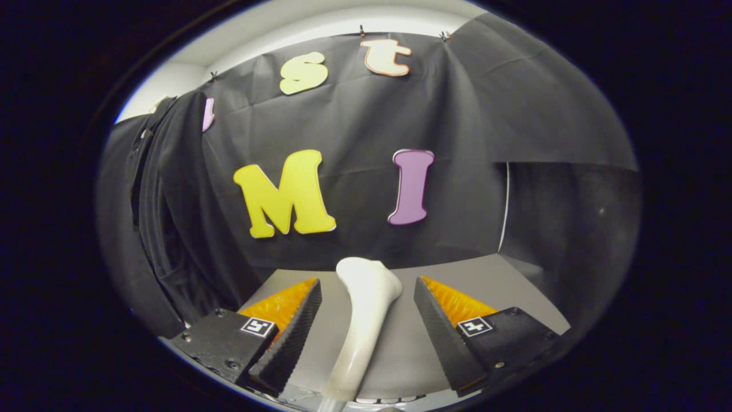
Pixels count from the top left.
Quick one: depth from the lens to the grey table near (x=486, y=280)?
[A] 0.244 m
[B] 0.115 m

[A] 0.244 m

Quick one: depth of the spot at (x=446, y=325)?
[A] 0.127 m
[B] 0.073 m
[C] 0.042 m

[B] 0.073 m

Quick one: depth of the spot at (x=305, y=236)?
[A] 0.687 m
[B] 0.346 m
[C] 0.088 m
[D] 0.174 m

[A] 0.687 m

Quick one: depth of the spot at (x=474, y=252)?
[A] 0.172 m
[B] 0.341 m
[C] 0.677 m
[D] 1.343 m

[C] 0.677 m

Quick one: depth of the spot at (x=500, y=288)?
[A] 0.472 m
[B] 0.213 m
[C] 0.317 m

[B] 0.213 m

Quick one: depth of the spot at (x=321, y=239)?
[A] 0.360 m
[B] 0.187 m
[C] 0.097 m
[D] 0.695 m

[D] 0.695 m

